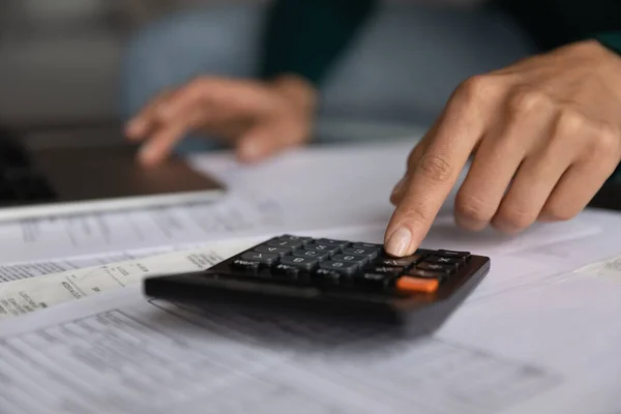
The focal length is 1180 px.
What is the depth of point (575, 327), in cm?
46.5
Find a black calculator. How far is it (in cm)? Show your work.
Pixel: (333, 278)
Edge pixels: (147, 278), (479, 278)
Size in the image = 479 - 147 = 332 px
Physical size ≈ 13.0 cm
Distance from the camera = focal length × physical size / size in the image = 1180 × 13.0 / 332 = 46.2 cm
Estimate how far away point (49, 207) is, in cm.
65.9
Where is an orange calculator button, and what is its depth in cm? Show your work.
Pixel: (416, 285)
Edge pixels: (396, 284), (438, 285)
Size in the image = √((438 - 396)² + (285 - 284)²) = 42 px
Physical size ≈ 1.6 cm
Distance from the camera = focal length × physical size / size in the image = 1180 × 1.6 / 42 = 45.0 cm
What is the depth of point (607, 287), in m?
0.510
